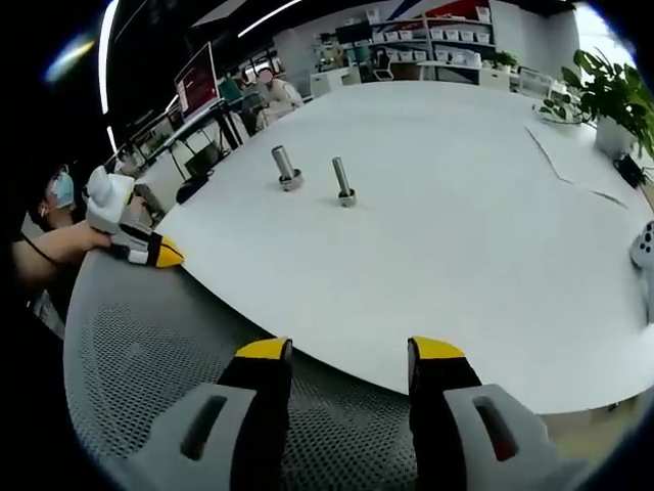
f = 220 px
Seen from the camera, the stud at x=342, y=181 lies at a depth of 24.1 cm.
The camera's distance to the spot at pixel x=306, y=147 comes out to 42.2 cm.
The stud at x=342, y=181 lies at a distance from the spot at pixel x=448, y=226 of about 12.6 cm.
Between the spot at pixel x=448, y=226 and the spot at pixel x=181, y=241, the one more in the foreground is the spot at pixel x=448, y=226.
